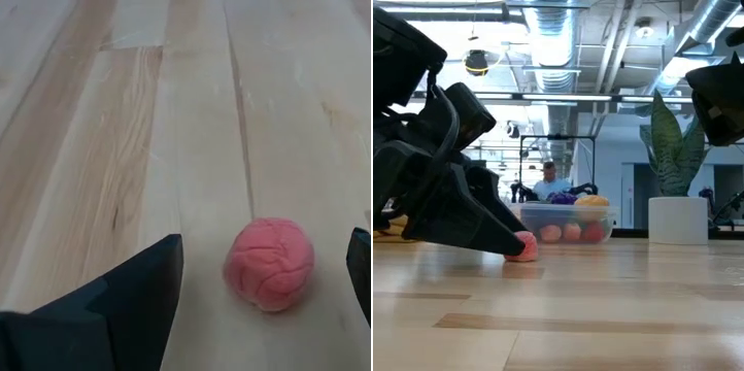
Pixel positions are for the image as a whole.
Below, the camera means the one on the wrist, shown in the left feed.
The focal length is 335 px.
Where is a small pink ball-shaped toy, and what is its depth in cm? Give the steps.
Pixel: (270, 263)
Edge pixels: (251, 303), (291, 220)
Size in pixels = sqrt((291 - 251)^2 + (303 - 220)^2) = 92 px
Actual size ≈ 2.9 cm
Depth = focal length * actual size / size in pixels = 335 * 2.9 / 92 = 10.6 cm
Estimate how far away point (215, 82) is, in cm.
19.3
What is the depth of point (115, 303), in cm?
6.2
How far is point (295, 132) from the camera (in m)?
0.162
